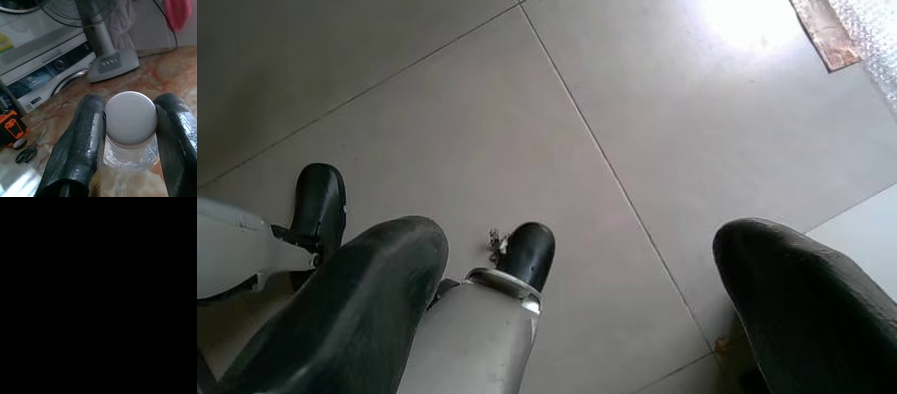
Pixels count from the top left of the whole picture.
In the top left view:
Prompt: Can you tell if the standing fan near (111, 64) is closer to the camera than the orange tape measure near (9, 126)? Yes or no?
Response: No

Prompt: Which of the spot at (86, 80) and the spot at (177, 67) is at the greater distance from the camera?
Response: The spot at (86, 80)

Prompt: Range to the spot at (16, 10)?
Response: Roughly 35.1 inches

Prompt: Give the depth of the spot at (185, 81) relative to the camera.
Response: Roughly 21.9 inches

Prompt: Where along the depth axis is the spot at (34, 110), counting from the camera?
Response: Roughly 31.7 inches

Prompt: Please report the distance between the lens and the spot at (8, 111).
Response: Roughly 25.6 inches

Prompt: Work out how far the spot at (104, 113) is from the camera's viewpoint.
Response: Roughly 3.7 inches

